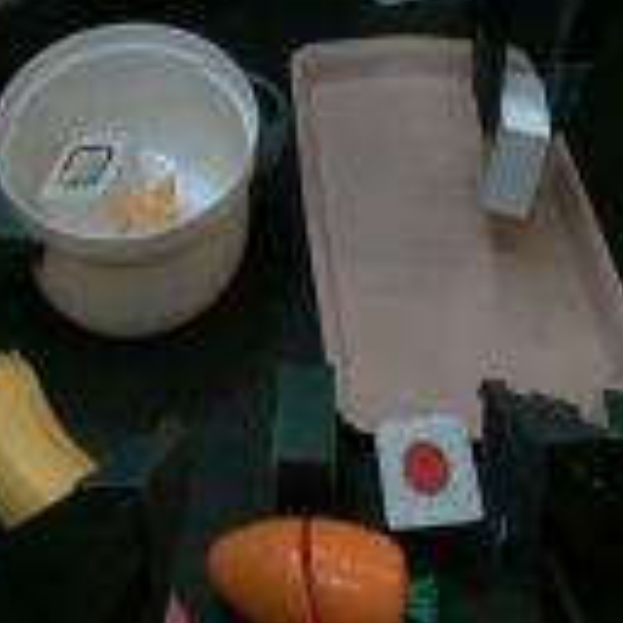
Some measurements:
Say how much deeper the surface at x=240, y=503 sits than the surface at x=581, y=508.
Just about 249mm.
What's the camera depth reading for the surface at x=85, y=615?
I'd estimate 71mm.
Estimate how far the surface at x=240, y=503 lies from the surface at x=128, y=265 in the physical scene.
Close to 94mm.
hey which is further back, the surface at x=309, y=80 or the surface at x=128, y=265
I think the surface at x=309, y=80.
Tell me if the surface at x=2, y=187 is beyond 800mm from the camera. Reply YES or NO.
NO
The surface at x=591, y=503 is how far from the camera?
The surface at x=591, y=503 sits about 80mm away.
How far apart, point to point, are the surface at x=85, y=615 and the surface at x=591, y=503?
approx 52mm
